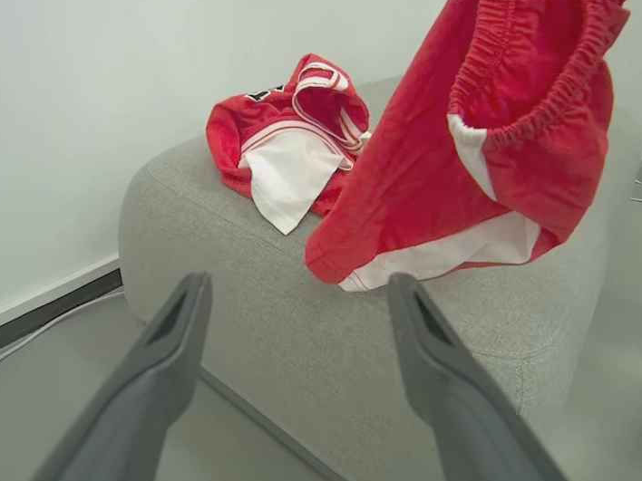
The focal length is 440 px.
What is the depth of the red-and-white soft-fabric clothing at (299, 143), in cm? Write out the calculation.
Physical span: about 16.5 cm
Edge pixels: (225, 184), (366, 107)
Apparent span = sqrt((366 - 225)^2 + (184 - 107)^2) = 161 px
Distance from the camera = focal length * physical span / apparent span = 440 * 16.5 / 161 = 45.1 cm
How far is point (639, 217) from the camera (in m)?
1.234
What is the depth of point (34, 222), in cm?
61.5
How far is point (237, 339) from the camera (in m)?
0.471
